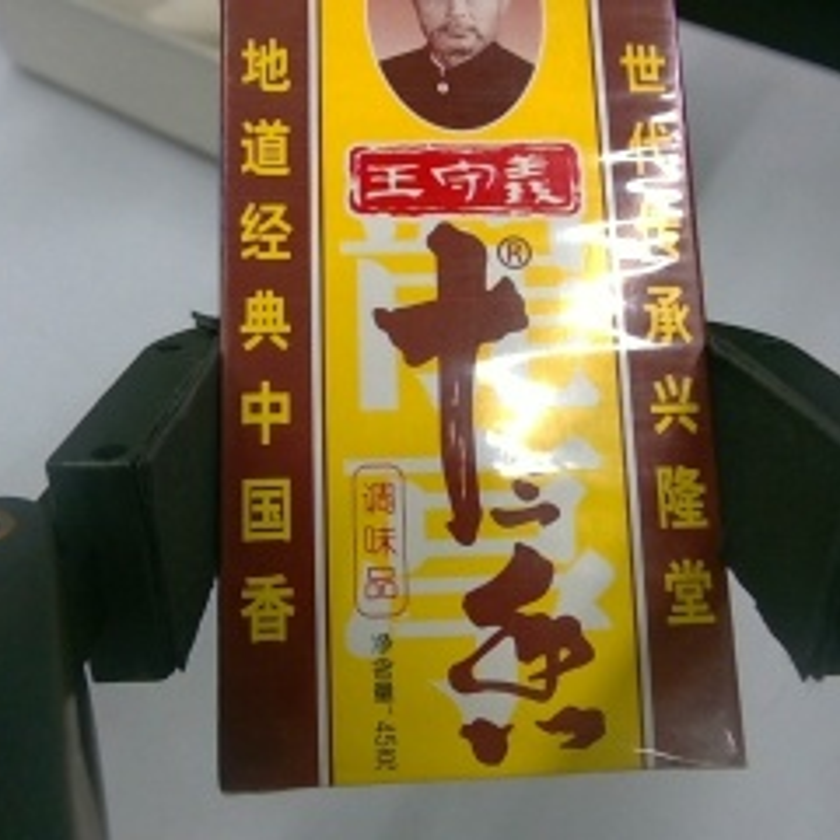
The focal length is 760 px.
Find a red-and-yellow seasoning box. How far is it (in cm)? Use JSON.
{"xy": [477, 617], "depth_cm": 7.6}
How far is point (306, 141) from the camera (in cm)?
8.4
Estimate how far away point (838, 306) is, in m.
0.260
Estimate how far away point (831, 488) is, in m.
0.062
